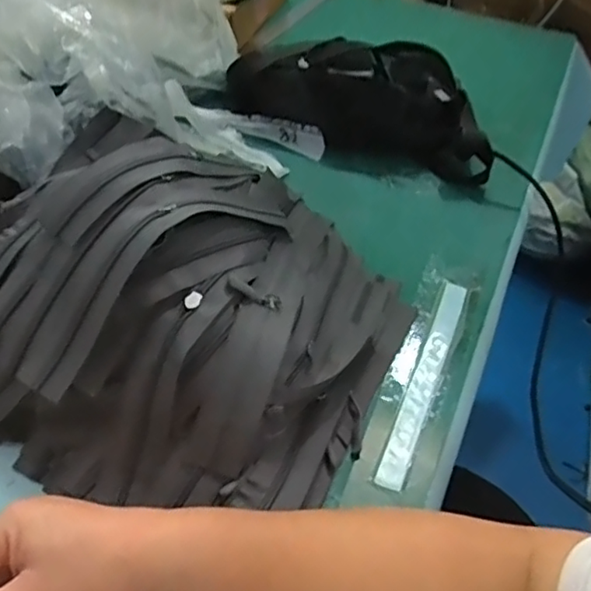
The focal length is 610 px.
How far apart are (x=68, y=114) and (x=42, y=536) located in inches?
16.70

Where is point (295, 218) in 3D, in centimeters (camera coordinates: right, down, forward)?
(0.0, -7.1, 56.7)

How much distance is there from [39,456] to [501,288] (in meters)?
0.417

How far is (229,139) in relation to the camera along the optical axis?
687 millimetres

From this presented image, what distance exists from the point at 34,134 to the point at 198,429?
0.335m

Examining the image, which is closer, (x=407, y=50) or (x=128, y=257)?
(x=128, y=257)

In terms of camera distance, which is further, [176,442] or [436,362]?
[436,362]

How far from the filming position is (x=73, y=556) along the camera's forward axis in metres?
0.304

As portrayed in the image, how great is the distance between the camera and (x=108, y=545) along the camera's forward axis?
0.307 metres

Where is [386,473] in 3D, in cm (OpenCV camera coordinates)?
(6.4, 12.5, 43.4)

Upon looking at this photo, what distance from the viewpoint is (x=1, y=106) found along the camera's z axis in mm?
542

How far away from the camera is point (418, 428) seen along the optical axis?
17.81 inches

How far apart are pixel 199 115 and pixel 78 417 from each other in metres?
0.416

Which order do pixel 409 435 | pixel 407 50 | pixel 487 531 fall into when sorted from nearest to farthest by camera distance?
pixel 487 531, pixel 409 435, pixel 407 50

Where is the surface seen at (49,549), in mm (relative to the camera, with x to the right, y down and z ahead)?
(-121, 125, 303)

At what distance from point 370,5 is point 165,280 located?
0.975 m

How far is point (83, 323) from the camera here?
403mm

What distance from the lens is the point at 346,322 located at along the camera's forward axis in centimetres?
52.1

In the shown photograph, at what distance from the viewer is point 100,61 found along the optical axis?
55.0 centimetres

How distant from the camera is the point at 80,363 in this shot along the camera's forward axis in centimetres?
40.0

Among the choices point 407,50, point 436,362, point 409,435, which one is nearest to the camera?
point 409,435

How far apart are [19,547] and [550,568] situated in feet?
0.887

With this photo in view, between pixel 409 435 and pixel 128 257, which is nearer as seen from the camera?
pixel 128 257
